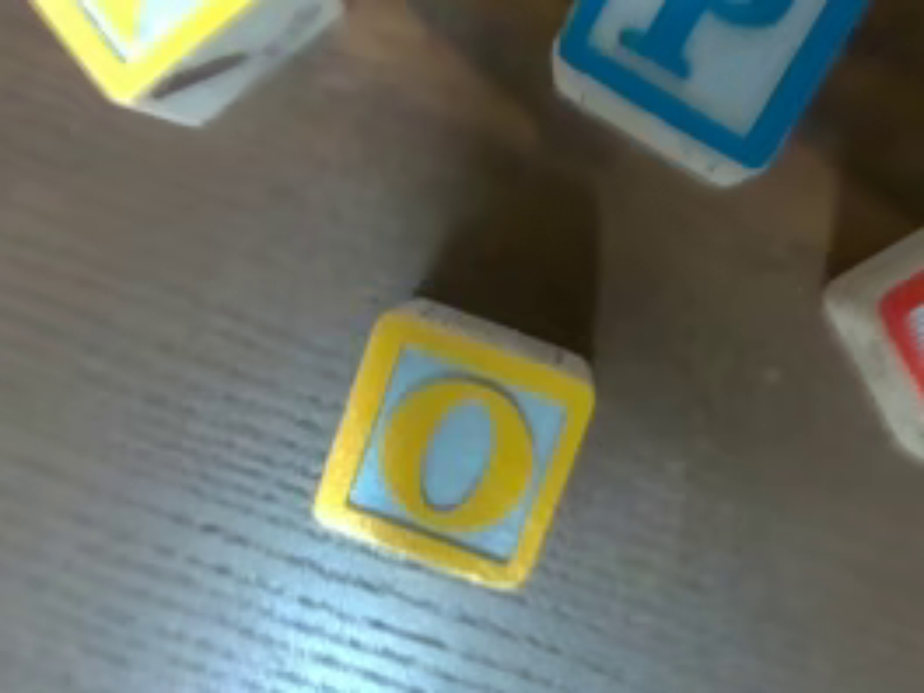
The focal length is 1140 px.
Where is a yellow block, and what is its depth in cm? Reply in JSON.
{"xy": [467, 390], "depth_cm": 14.6}
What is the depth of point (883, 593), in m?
0.180
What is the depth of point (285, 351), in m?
0.175
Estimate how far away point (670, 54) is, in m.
0.136
